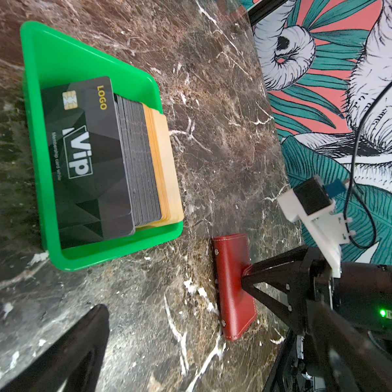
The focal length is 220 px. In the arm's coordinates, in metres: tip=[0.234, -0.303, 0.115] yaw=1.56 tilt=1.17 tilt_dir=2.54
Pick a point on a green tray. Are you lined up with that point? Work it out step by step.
Green tray: pixel (110, 251)
Where the gripper would land if lowered vertically: (86, 308)
Offset right in the image ~ -0.010 m (measured parallel to the ground, though from here the point appears right of the landing spot)
Offset up in the image ~ 0.031 m
Image right, in the arm's axes = (cos(yaw), sin(yaw)) = (cos(1.56), sin(1.56)) = (0.011, 1.000)
Image up, in the arm's axes = (-sin(yaw), cos(yaw)) = (-1.000, 0.011)
Move = offset right * image right + offset up * image up = -0.010 * (0.011, 1.000) + 0.031 * (-1.000, 0.011) = (-0.031, -0.010) m
New position = tip + move = (0.234, -0.303) + (-0.031, -0.010) = (0.203, -0.313) m
Distance to move = sqrt((-0.031)**2 + (-0.010)**2) = 0.033 m
Lined up (within 0.02 m)? 0.033 >= 0.02, so no
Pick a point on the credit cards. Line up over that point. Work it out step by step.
Credit cards: pixel (90, 162)
Where the gripper would land if lowered vertically: (86, 308)
Offset right in the image ~ -0.031 m
Offset up in the image ~ 0.080 m
Image right, in the arm's axes = (cos(yaw), sin(yaw)) = (cos(1.56), sin(1.56)) = (0.011, 1.000)
Image up, in the arm's axes = (-sin(yaw), cos(yaw)) = (-1.000, 0.011)
Move = offset right * image right + offset up * image up = -0.031 * (0.011, 1.000) + 0.080 * (-1.000, 0.011) = (-0.080, -0.030) m
New position = tip + move = (0.234, -0.303) + (-0.080, -0.030) = (0.154, -0.333) m
Distance to move = sqrt((-0.080)**2 + (-0.030)**2) = 0.085 m
Lined up already (within 0.02 m)? 0.085 >= 0.02, so no
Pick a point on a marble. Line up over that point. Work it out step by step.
Marble: pixel (198, 326)
Where the gripper would land if lowered vertically: (86, 308)
Offset right in the image ~ 0.120 m
Offset up in the image ~ -0.024 m
Image right, in the arm's axes = (cos(yaw), sin(yaw)) = (cos(1.56), sin(1.56)) = (0.011, 1.000)
Image up, in the arm's axes = (-sin(yaw), cos(yaw)) = (-1.000, 0.011)
Move = offset right * image right + offset up * image up = 0.120 * (0.011, 1.000) + (-0.024) * (-1.000, 0.011) = (0.025, 0.120) m
New position = tip + move = (0.234, -0.303) + (0.025, 0.120) = (0.259, -0.183) m
Distance to move = sqrt(0.025**2 + 0.120**2) = 0.123 m
Lined up already (within 0.02 m)? 0.123 >= 0.02, so no
